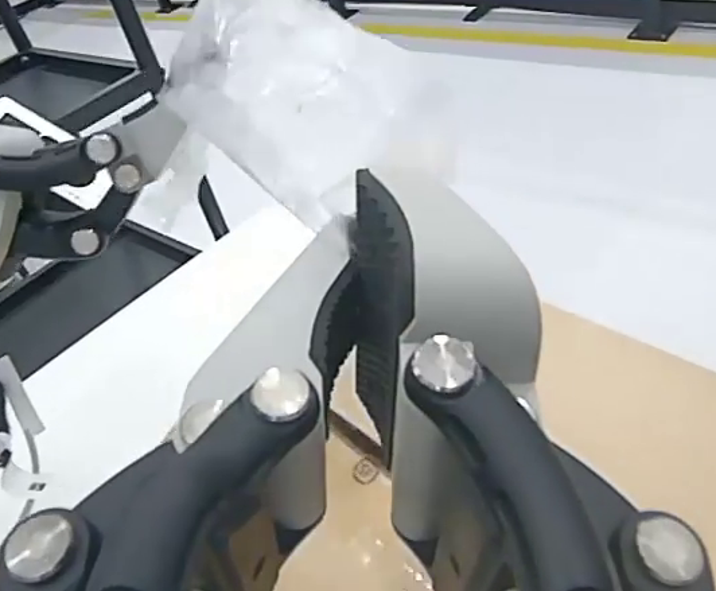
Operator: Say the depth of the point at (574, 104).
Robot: Looks like 1869 millimeters.
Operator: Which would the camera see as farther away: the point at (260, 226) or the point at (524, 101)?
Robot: The point at (524, 101), I'd say.
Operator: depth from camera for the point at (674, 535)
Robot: Around 74 millimeters.
